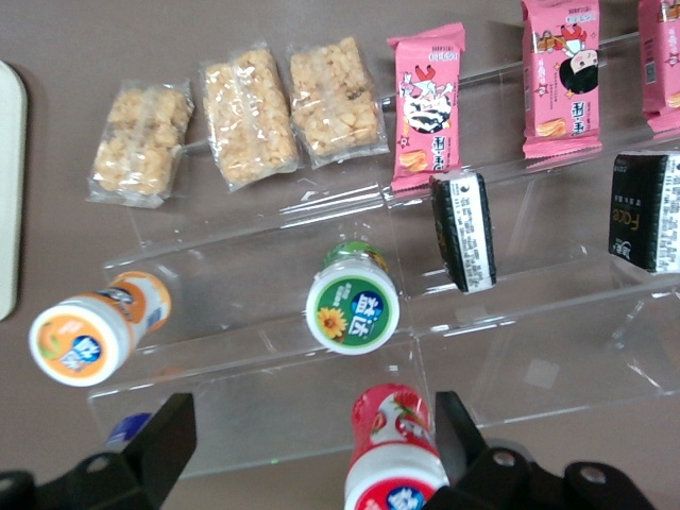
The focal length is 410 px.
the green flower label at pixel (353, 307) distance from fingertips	8.8 centimeters
